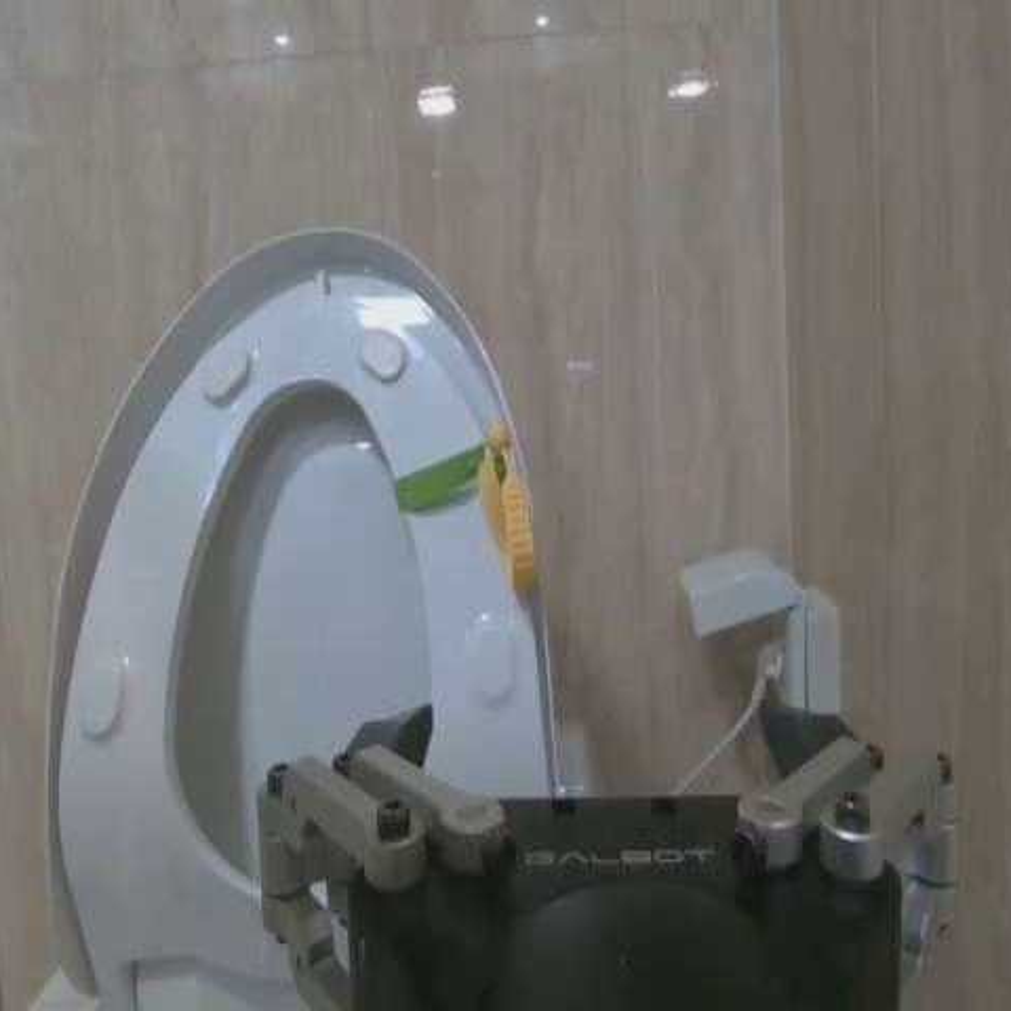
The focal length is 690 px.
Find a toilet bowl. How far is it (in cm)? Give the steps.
Pixel: (287, 578)
Edge pixels: (57, 619), (542, 619)
Size in pixels = 542 - 57 = 485 px
Physical size: about 37.9 cm
Depth = focal length * physical size / size in pixels = 690 * 37.9 / 485 = 53.9 cm
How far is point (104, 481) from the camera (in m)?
0.546
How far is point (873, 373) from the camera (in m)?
0.608
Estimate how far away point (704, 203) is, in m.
0.825
